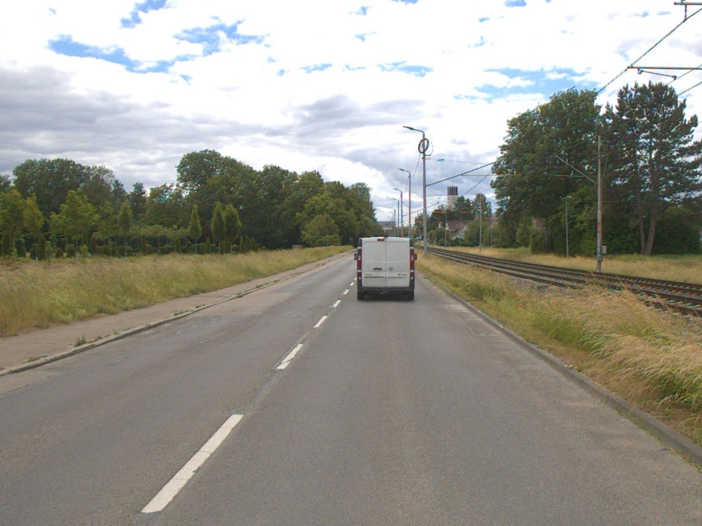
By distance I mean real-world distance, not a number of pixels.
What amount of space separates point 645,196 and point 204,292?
53472 mm

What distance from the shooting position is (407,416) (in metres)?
7.74

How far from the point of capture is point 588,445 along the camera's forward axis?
6.49 metres

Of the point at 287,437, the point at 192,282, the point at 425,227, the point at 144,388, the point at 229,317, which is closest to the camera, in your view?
the point at 287,437

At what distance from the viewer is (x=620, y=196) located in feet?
249

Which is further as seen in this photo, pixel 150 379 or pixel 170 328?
pixel 170 328

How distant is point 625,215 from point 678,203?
16.0 feet

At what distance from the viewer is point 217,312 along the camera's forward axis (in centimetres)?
2203

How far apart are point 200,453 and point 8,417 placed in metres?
2.85

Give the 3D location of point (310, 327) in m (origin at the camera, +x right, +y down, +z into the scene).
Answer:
(-0.85, 1.29, 16.92)

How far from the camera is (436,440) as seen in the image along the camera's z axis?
6.73m

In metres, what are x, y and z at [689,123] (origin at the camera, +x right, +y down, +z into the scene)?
(31.59, -12.42, 73.00)

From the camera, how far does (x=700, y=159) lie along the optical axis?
73851 mm

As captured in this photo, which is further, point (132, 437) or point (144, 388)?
point (144, 388)

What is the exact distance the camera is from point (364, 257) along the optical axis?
80.8 feet

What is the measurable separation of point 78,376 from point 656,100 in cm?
7199

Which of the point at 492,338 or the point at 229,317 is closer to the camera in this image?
the point at 492,338

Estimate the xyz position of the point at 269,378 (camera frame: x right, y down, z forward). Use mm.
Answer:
(-1002, 1363, 10035)

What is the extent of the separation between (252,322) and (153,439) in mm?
11573

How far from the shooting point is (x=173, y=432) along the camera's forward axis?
721 cm

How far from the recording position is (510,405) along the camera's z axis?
8.27m

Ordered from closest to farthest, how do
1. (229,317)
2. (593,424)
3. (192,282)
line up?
(593,424), (229,317), (192,282)

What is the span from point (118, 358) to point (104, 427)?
538 cm
